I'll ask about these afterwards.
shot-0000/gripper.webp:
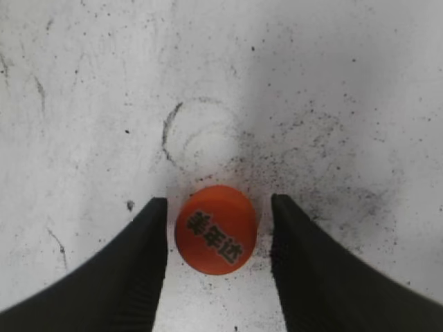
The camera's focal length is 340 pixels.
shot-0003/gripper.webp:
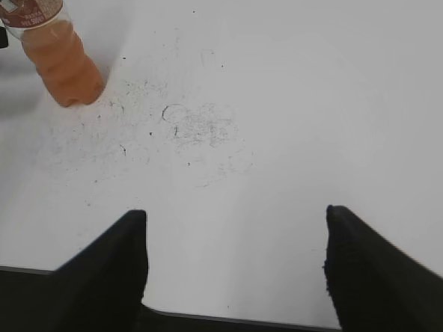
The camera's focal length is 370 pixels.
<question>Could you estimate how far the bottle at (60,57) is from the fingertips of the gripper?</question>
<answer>The fingertips are 13 inches from the bottle at (60,57).</answer>
